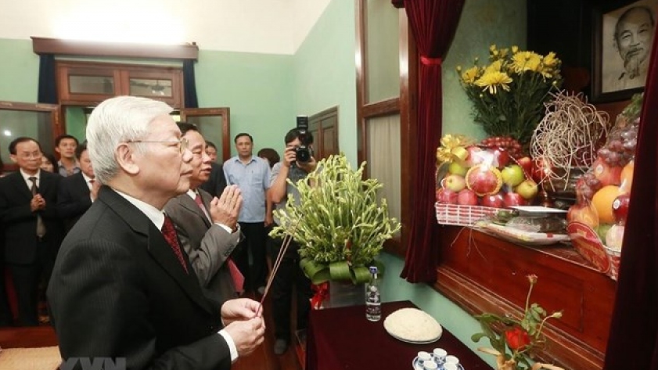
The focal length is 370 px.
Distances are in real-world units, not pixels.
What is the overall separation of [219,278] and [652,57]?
1.44 m

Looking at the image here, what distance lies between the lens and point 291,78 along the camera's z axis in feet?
16.4

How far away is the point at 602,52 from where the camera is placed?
1.47m

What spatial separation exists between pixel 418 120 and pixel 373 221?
51 cm

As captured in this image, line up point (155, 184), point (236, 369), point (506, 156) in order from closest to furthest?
point (155, 184) → point (506, 156) → point (236, 369)

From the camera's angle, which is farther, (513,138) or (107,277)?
(513,138)

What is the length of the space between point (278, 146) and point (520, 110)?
3.87 m

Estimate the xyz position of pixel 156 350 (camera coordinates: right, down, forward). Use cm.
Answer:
(-41, 39, 88)

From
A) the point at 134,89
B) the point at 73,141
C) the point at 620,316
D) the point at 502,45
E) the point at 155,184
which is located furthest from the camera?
the point at 134,89

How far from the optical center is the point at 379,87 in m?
1.97

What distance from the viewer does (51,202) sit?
3.12 meters

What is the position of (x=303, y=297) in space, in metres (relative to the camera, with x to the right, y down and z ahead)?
(-0.19, 0.83, 2.73)

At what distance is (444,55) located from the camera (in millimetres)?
1488

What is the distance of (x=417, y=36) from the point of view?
58.3 inches

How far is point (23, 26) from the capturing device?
4318 mm

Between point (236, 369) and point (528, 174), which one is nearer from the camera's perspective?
point (528, 174)

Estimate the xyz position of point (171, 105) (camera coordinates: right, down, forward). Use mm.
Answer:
(-2022, -1026, 4760)

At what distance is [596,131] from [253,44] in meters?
4.44

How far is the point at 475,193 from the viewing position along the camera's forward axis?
4.53ft

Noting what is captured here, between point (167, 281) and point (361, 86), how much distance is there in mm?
1552

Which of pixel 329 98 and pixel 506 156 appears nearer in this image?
pixel 506 156

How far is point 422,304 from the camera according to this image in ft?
5.59

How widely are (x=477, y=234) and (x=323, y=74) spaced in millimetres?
2290
